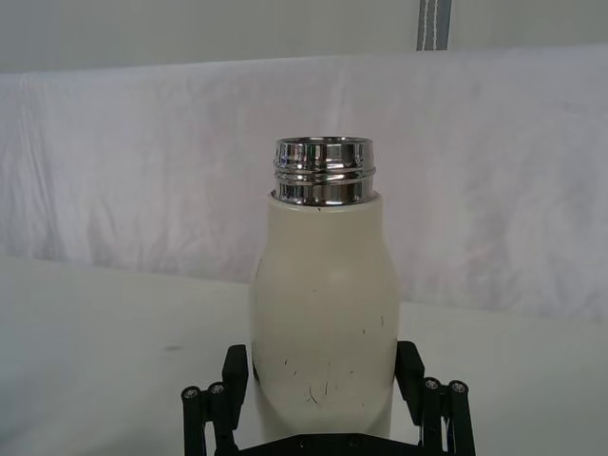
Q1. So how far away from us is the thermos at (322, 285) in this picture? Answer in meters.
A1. 0.135 m.

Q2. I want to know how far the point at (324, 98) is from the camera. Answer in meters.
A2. 0.494 m.

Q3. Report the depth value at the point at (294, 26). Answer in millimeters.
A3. 710 mm.

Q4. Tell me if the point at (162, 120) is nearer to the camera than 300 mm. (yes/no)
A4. No.

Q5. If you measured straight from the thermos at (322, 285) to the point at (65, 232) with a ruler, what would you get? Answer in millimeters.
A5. 707 mm.

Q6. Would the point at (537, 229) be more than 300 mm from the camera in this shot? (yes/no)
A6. Yes.

